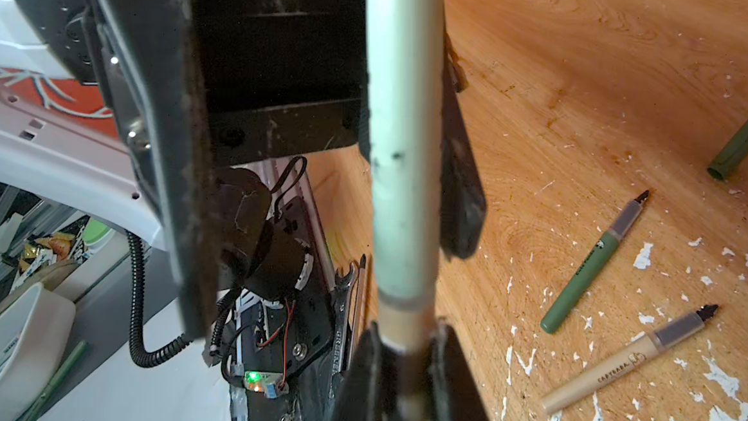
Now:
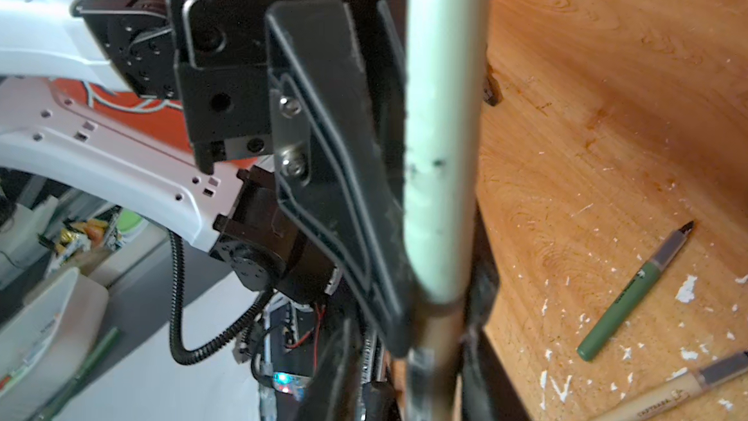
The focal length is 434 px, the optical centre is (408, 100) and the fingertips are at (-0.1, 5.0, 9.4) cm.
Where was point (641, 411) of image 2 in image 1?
[601, 376]
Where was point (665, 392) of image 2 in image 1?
[624, 356]
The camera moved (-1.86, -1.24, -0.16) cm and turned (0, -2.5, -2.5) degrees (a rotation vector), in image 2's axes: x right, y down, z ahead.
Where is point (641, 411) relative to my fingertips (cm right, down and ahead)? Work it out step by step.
In image 1: (601, 376)
Lens distortion: small
Without the rotation = (601, 376) rotated by (0, 2.5, 2.5) degrees = (612, 390)
Shift in x = 612 − 641 = -29 px
Pixels from centre = 612 − 408 = 204 px
Depth = (focal length × move right − pixels from centre × move ahead) / shift = (434 × (-1.86) − 204 × (-0.16)) / (-29) = (-807.24 − (-32.64)) / (-29) = -774.6 / (-29) = 26.7 cm
Right of the camera ≈ 14.5 cm
Down from the camera ≈ 17.9 cm
Offset = (right, down, depth) − fingertips = (14.5, 17.9, 26.7) − (-0.1, 5.0, 9.4) = (14.6, 12.9, 17.3) cm
Between the fingers? no
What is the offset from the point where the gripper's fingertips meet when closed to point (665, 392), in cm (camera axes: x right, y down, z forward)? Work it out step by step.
In image 1: (624, 356)
Lens distortion: small
Without the rotation = (624, 356) rotated by (0, 2.5, 2.5) degrees = (636, 372)
Shift in x = 636 − 665 = -29 px
Pixels from centre = 636 − 408 = 228 px
Depth = (focal length × move right − pixels from centre × move ahead) / shift = (434 × (-1.86) − 228 × (-0.16)) / (-29) = (-807.24 − (-36.48)) / (-29) = -770.76 / (-29) = 26.6 cm
Right of the camera ≈ 15.9 cm
Down from the camera ≈ 16.8 cm
Offset = (right, down, depth) − fingertips = (15.9, 16.8, 26.6) − (-0.1, 5.0, 9.4) = (16.0, 11.8, 17.2) cm
Between the fingers? no
